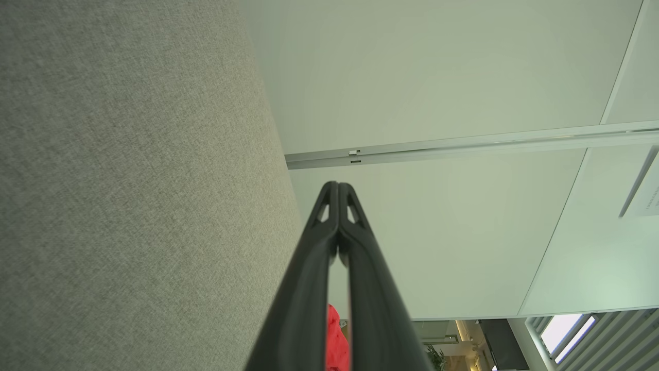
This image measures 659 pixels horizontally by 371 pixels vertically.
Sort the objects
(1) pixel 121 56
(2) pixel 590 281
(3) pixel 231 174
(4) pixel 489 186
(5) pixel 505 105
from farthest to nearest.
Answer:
(2) pixel 590 281
(4) pixel 489 186
(5) pixel 505 105
(3) pixel 231 174
(1) pixel 121 56

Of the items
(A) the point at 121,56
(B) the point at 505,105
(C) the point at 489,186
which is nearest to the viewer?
(A) the point at 121,56

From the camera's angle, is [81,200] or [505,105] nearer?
[81,200]

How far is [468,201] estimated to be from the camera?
2.681 feet

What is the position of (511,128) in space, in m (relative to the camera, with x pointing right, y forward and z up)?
(0.512, 0.696, 0.135)

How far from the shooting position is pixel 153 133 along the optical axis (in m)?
0.171

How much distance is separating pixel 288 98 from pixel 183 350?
2.060 ft

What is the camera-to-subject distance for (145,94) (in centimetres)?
16.7

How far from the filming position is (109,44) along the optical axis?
144 millimetres

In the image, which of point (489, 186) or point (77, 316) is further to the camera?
point (489, 186)

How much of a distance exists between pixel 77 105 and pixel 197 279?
147mm

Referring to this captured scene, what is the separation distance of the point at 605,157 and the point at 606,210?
0.212 meters

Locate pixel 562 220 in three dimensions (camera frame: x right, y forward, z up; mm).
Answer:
(793, 826, -150)

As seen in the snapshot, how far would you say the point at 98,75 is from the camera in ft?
0.449

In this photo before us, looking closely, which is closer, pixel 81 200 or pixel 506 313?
pixel 81 200

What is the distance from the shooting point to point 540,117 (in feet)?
2.214

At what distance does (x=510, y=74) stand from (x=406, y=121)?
0.276 m

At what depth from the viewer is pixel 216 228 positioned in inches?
9.10

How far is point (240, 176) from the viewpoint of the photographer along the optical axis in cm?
27.5

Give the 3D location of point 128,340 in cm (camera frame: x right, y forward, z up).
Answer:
(-12.2, 14.7, -10.0)

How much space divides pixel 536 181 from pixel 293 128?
766 millimetres

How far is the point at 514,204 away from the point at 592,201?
0.255m

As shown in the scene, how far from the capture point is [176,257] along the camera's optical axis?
186 millimetres
